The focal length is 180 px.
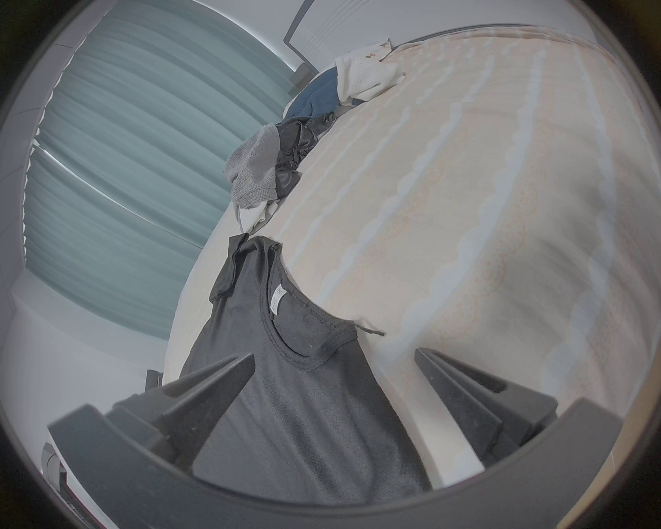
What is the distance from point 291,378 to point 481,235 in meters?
0.177

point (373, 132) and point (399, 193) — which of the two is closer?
point (399, 193)

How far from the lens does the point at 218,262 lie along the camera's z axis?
51.8 cm

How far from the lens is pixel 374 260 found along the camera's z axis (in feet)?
0.447

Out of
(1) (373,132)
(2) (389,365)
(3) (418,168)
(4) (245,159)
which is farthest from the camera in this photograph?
(4) (245,159)

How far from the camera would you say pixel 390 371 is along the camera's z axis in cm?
9.4

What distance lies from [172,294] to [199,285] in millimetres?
1491

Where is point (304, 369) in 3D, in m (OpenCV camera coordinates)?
(-0.021, 0.084, 0.131)

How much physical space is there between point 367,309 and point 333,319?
0.098ft

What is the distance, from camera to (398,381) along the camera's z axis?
88mm

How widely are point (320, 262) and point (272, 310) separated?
0.078 m

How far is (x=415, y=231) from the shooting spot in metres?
0.122

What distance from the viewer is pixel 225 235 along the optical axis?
0.619 meters

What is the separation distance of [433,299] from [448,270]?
20 mm

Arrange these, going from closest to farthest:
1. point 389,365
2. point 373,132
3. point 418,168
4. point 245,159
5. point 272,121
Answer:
point 389,365 → point 418,168 → point 373,132 → point 245,159 → point 272,121

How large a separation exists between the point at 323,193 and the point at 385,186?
9.9 cm

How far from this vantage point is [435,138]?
0.463 feet

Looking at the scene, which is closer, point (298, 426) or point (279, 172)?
point (298, 426)

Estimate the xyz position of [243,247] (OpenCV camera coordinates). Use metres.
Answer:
(-0.154, -0.031, 0.299)

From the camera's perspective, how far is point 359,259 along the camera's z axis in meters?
0.147

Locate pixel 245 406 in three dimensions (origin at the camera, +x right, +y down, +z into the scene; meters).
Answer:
(-0.095, 0.159, 0.157)

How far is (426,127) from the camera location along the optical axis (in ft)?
0.512

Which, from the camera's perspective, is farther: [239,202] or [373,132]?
[239,202]
